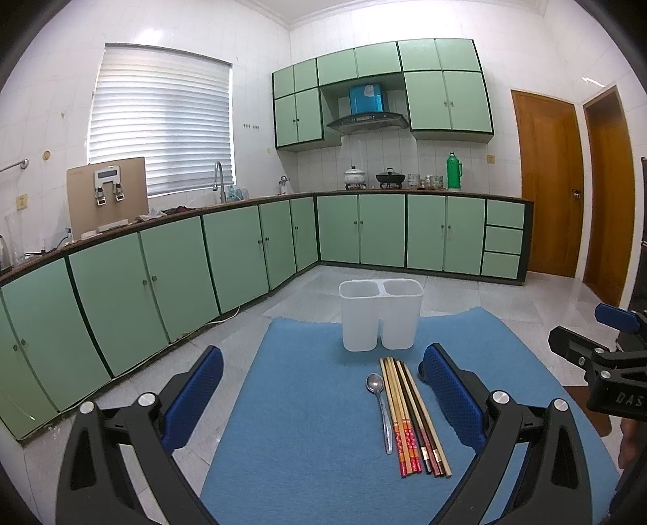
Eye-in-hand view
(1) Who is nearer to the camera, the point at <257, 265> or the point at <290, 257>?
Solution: the point at <257, 265>
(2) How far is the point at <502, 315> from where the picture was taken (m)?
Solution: 1.38 metres
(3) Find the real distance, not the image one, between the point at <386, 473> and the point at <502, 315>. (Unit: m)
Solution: 1.65 metres
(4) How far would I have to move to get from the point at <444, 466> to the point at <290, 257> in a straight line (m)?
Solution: 2.08 metres
